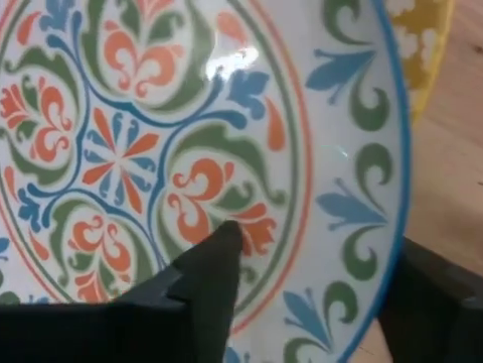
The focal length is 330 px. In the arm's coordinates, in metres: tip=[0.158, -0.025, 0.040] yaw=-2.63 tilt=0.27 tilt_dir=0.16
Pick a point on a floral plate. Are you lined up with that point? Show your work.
Floral plate: at (85, 195)
Spot straight below the gripper: (313, 234)
Gap right in the image ≈ -0.083 m
Gap up in the image ≈ 0.009 m
Image right, in the arm's axes = (cos(yaw), sin(yaw)) = (cos(-2.63), sin(-2.63)) = (-0.872, -0.490)
Image up, in the arm's axes = (-sin(yaw), cos(yaw)) = (0.490, -0.872)
Move = gap right × image right + gap up × image up = -0.083 × (-0.872, -0.490) + 0.009 × (0.490, -0.872) = (0.077, 0.033) m
Goal = tip + move = (0.158, -0.025) + (0.077, 0.033) = (0.235, 0.008) m
Length of the move = √(0.077² + 0.033²) = 0.084 m
Lined up (within 0.02 m)? 0.084 ≥ 0.02, so no
